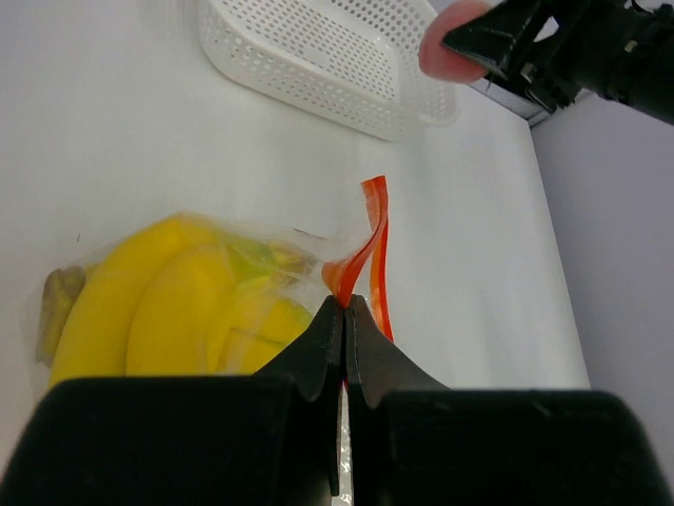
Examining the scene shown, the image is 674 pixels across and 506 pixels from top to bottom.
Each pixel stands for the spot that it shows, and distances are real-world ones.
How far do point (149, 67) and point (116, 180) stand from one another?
13.1 centimetres

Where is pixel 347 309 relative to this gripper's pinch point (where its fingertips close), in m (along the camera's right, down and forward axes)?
(0.000, -0.002, -0.020)

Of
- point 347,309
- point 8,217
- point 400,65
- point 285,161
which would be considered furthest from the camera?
point 400,65

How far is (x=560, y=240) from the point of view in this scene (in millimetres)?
806

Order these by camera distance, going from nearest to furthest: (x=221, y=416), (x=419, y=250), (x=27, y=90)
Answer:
1. (x=221, y=416)
2. (x=27, y=90)
3. (x=419, y=250)

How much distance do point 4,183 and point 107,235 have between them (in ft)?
0.253

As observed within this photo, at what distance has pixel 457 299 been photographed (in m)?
0.554

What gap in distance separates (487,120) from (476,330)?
1.379ft

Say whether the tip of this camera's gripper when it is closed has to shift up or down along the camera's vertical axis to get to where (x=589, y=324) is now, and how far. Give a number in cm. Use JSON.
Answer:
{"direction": "down", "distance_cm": 10.6}

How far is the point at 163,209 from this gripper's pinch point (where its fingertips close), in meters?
0.276

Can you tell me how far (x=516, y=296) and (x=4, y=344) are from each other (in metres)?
0.616

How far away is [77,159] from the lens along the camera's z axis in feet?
1.107

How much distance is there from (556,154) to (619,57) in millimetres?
621

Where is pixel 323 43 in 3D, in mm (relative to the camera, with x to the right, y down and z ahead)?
(-26, -287, 560)

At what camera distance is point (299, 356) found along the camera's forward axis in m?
0.090

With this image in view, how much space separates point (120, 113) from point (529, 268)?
620mm

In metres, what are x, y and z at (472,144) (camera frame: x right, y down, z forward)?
(0.224, -0.187, 0.706)

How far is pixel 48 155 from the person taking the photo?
32.6 centimetres

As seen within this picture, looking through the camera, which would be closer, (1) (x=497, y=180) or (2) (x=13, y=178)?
(2) (x=13, y=178)

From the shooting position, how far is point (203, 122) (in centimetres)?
41.8

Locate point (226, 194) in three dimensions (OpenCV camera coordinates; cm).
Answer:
(-11.4, -5.8, 40.7)

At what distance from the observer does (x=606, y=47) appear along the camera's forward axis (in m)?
0.288

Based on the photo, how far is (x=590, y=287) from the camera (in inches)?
29.36

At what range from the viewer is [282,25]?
1.724 ft

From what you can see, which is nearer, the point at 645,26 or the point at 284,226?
the point at 645,26

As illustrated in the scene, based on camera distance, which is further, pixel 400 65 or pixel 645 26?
pixel 400 65

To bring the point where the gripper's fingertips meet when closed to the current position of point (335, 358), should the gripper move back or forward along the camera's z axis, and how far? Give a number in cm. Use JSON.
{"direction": "back", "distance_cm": 6.0}
